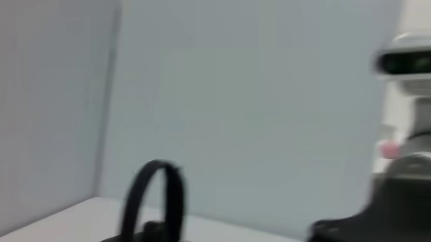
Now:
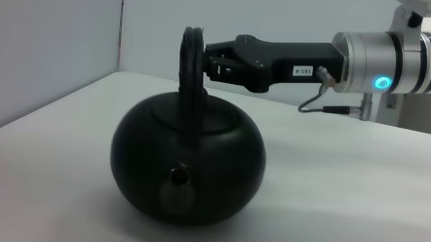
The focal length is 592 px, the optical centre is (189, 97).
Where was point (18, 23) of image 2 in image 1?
out of view
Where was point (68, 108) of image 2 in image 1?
[36, 235]
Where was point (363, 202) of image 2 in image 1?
out of view
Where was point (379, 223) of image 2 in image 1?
out of view
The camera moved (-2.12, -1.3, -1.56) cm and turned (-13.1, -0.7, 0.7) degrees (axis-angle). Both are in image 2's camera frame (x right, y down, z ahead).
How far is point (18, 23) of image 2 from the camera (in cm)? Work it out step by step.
Match in image 1: out of view, so can't triangulate
Depth ≈ 66.3 cm
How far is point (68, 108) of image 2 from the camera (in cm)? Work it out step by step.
Match in image 1: (36, 235)
Lens distortion: small
With the camera's turn undone = (36, 235) rotated by (13.1, 0.7, -0.7) degrees = (48, 99)
Parallax in x = 48 - 68 = -20 px
Pixels from centre = 48 - 189 = -141 px
Depth = (focal length × move right - pixels from centre × move ahead) / parallax = (592 × (-2.12) - (-141) × (-1.56)) / (-20) = (-1255.04 - 219.96) / (-20) = -1475 / (-20) = 73.8 cm
